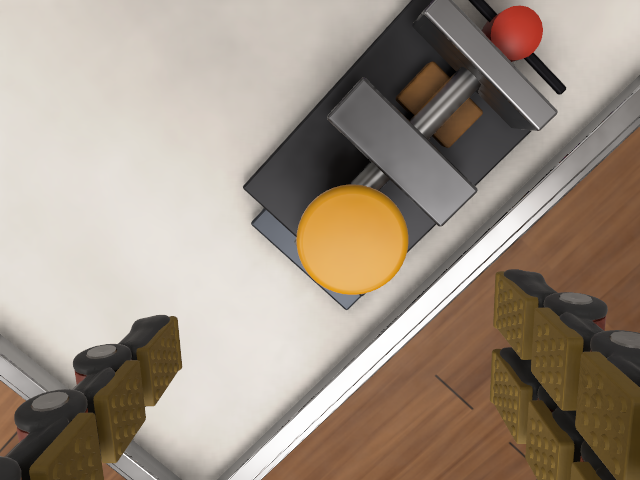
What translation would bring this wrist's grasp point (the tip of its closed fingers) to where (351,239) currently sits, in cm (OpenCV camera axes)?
(1.2, -3.5, 12.3)

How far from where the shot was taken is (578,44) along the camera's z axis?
0.340m

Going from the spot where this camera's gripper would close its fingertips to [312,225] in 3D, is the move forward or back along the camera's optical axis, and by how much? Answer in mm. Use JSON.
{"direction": "forward", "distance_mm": 122}

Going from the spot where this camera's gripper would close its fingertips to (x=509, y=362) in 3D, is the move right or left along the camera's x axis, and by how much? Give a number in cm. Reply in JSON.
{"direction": "right", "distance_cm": 5.3}

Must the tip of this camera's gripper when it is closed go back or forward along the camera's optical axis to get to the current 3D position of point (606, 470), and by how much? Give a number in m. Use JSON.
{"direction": "back", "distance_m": 0.050}

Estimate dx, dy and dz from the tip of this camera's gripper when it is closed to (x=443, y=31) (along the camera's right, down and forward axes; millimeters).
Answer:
(60, -144, 120)

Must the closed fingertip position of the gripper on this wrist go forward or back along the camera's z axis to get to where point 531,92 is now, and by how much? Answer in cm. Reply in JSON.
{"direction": "forward", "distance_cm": 12.6}

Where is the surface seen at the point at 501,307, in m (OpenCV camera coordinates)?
(0.055, 0.020, 0.166)

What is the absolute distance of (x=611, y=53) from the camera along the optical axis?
0.341 meters

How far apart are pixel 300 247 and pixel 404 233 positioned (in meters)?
0.055

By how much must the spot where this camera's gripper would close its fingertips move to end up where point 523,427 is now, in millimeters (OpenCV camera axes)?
(53, 18, -11)

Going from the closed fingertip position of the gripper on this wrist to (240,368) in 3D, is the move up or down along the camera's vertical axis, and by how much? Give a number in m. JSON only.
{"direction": "down", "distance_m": 0.059}

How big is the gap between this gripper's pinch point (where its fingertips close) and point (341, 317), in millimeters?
224

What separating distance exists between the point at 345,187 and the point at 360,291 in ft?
0.187

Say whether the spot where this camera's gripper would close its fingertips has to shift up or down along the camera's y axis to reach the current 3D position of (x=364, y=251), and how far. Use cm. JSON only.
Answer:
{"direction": "up", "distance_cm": 2.9}

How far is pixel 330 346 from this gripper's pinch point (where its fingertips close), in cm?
23.2

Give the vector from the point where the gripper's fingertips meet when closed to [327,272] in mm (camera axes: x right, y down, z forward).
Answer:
(0, -18, 128)

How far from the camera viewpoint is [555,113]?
0.293 meters

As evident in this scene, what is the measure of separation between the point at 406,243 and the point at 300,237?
56 millimetres

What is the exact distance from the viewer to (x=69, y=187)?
373mm
